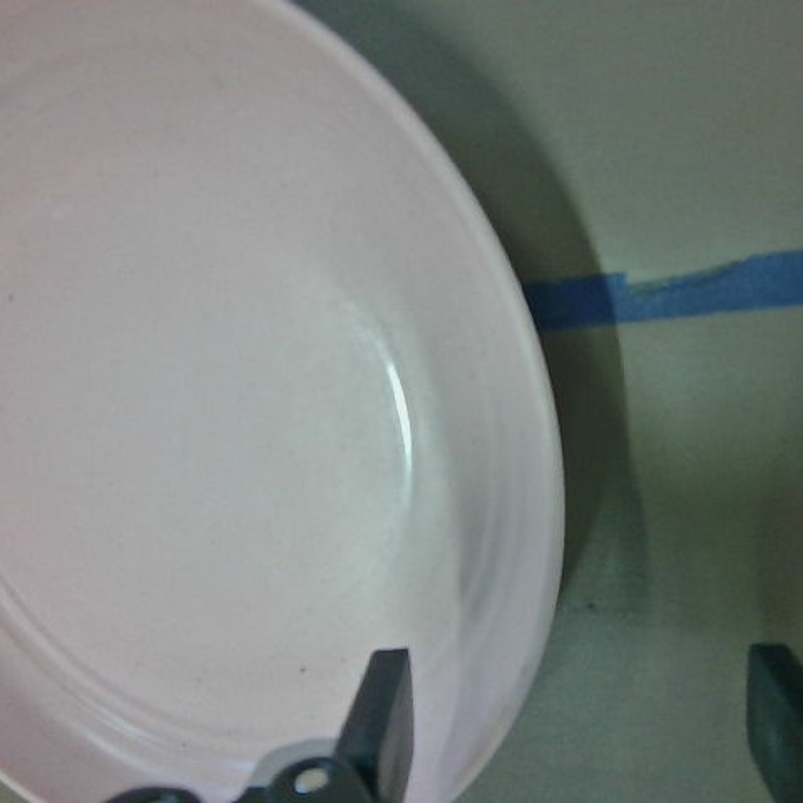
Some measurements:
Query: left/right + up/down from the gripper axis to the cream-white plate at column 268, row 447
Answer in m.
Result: The gripper should go 0.070m to the left and 0.045m up.
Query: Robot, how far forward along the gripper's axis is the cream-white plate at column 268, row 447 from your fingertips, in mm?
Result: Approx. 24mm.
